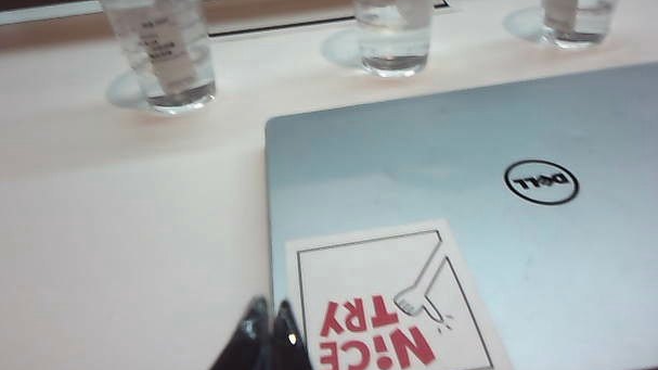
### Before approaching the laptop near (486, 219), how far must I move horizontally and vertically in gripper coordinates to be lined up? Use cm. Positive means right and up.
(+10.0, -10.0)

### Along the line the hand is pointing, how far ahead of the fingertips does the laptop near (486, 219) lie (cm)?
14.9

